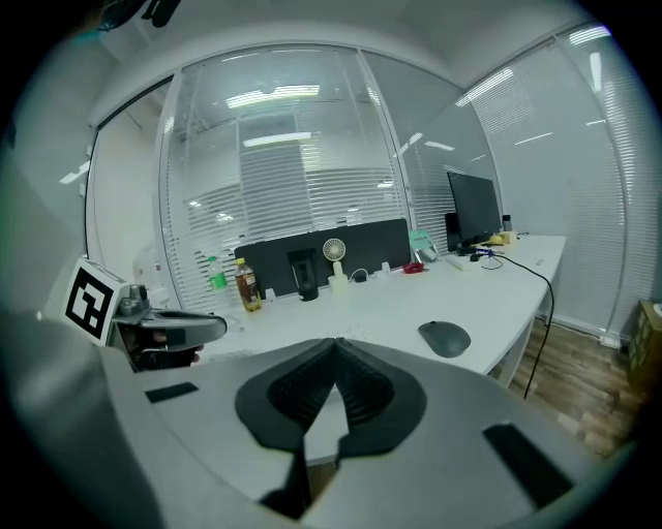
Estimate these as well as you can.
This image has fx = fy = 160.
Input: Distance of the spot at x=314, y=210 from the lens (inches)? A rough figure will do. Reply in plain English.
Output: In this image, the depth of the spot at x=314, y=210 is roughly 27 in.
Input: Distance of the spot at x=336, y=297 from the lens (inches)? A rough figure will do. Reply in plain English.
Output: In this image, the depth of the spot at x=336, y=297 is roughly 22 in.
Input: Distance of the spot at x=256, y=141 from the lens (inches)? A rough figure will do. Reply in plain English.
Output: In this image, the depth of the spot at x=256, y=141 is roughly 24 in.
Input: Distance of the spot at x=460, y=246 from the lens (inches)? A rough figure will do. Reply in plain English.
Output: In this image, the depth of the spot at x=460, y=246 is roughly 33 in.
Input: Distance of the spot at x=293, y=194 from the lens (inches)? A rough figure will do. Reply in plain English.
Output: In this image, the depth of the spot at x=293, y=194 is roughly 26 in.
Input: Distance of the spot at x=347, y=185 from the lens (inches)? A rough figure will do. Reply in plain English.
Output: In this image, the depth of the spot at x=347, y=185 is roughly 28 in.
